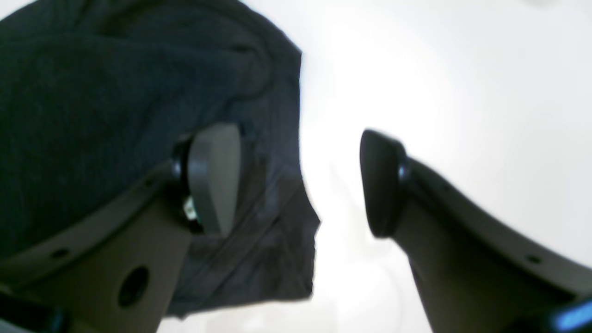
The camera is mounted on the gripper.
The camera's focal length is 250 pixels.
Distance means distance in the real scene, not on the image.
Q1. Give me the direct distance from point (11,217) to point (582,191).
A1. 56 centimetres.

Q2. Of the two, point (582,191) and point (339,89), which one is farther back?
A2. Point (582,191).

Q3. Need depth of point (27,74) from the camera.
A3. 21 centimetres.

Q4. How far does point (11,217) lie from the point of view of this shot?
A4. 20 centimetres.

